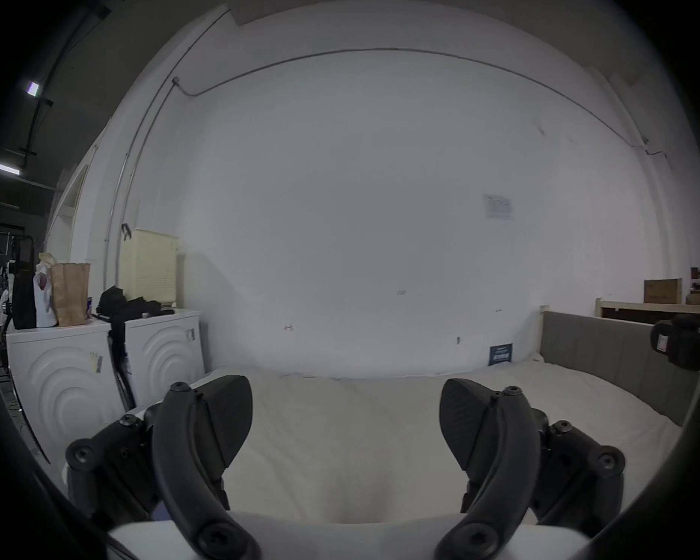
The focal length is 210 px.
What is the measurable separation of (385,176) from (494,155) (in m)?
0.833

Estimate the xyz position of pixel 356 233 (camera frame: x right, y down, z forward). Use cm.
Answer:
(3.5, -26.1, 118.6)

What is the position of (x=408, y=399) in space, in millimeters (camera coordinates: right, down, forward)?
(253, 515, 812)

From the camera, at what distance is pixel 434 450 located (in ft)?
1.557

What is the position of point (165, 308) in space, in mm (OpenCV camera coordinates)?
(-1131, 179, 996)

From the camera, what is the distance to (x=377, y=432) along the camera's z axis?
1.972 feet

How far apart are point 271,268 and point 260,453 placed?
98.3 centimetres

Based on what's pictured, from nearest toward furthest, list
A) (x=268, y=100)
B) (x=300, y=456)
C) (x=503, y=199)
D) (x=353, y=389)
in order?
(x=300, y=456) → (x=353, y=389) → (x=503, y=199) → (x=268, y=100)

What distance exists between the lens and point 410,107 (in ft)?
3.833

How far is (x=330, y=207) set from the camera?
1.203 m

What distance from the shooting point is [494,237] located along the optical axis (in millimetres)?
1109

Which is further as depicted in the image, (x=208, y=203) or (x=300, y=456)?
(x=208, y=203)

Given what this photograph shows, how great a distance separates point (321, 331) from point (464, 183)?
1.249 m

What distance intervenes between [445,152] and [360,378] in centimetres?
150.1

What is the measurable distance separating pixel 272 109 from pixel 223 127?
46.6 cm

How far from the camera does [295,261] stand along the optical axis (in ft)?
3.986

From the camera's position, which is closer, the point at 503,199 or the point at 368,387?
the point at 368,387

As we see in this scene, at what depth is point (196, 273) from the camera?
129.3cm

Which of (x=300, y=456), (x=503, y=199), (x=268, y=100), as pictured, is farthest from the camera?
(x=268, y=100)

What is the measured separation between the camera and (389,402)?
801mm

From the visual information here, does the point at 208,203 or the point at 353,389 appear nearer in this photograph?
the point at 353,389

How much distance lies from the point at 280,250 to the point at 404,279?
2.411 feet

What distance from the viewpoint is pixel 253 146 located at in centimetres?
126.8
